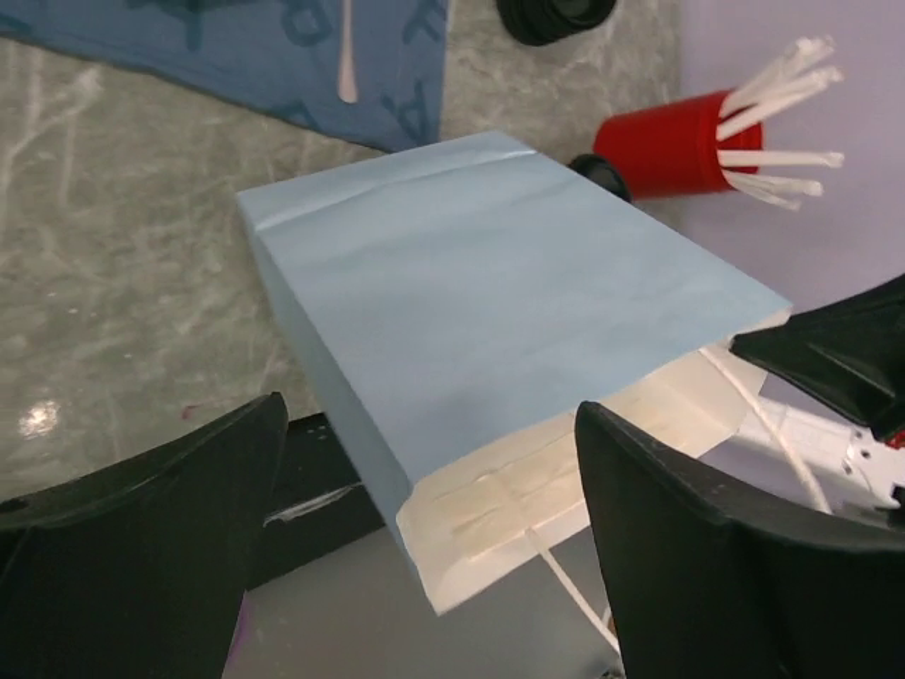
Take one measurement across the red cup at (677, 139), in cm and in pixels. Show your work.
Real size ≈ 10.0 cm
Endpoints: (669, 104), (691, 194)
Size in pixels = sqrt((691 - 669)^2 + (194 - 104)^2) = 93 px
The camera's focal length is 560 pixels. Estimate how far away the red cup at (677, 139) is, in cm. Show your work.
Distance = focal length * real size / size in pixels = 560 * 10.0 / 93 = 60.2 cm
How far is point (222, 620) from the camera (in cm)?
11.0
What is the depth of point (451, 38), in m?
0.52
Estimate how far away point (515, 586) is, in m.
0.67
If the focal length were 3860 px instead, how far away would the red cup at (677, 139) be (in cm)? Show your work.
Distance = focal length * real size / size in pixels = 3860 * 10.0 / 93 = 415.1 cm
